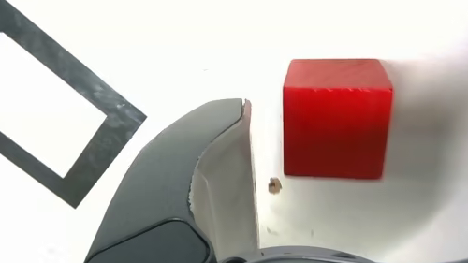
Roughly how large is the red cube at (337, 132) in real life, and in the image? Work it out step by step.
Real size: about 5.2 cm
Opposite edges: (337, 60), (337, 177)
Size in pixels = 177 - 60 = 117 px
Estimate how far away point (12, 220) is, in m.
0.263
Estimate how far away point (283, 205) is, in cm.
21.0
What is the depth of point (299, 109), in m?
0.137
